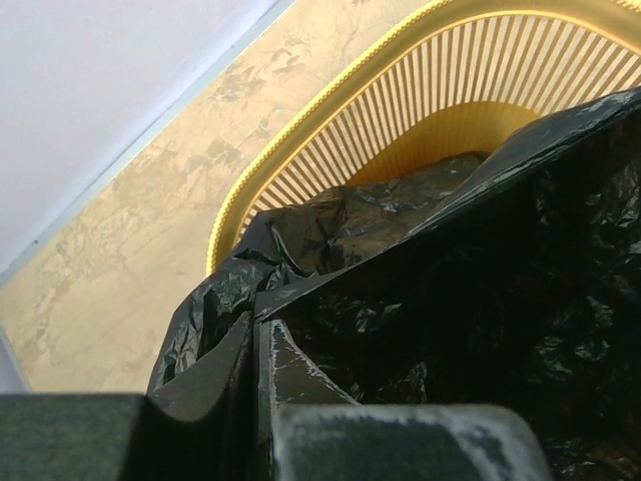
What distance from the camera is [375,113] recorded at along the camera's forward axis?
266 millimetres

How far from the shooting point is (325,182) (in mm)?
287

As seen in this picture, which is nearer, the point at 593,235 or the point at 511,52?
the point at 593,235

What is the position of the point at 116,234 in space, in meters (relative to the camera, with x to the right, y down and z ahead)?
(-0.292, -0.008, 0.592)

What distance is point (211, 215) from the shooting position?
564 millimetres

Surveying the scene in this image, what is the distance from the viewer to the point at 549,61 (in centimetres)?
25.4

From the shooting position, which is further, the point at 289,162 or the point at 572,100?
the point at 572,100

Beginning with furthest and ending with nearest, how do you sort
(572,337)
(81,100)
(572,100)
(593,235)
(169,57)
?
(169,57) > (81,100) > (572,100) > (572,337) > (593,235)

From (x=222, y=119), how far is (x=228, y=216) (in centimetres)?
39.9

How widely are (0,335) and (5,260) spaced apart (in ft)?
0.38

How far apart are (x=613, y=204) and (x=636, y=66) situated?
0.243 ft

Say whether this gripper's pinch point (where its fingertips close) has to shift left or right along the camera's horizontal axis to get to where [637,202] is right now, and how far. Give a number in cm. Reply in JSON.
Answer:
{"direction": "right", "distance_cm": 15.7}

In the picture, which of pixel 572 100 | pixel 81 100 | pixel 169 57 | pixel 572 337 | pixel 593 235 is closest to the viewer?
pixel 593 235

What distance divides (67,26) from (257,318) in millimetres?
492

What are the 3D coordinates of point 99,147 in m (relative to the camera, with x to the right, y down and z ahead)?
(-0.324, -0.136, 0.603)

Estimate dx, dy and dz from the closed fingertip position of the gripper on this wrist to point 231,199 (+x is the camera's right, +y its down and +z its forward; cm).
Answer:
(-2.7, -4.7, 8.1)

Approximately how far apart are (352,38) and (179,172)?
29.2cm

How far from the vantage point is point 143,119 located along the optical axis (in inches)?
24.07

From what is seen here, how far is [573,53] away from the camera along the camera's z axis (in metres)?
0.24

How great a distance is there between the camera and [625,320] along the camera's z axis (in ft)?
0.74

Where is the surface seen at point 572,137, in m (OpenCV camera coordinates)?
(0.078, -0.032, 0.141)

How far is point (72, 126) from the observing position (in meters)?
0.55

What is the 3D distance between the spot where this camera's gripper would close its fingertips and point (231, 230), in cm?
9.9

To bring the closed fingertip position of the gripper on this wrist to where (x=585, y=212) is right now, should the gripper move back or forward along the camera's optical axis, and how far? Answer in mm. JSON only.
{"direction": "forward", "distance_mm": 63}

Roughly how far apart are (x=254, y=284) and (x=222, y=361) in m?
0.06

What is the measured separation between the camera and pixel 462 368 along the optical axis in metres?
0.27

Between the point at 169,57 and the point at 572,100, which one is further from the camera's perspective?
the point at 169,57
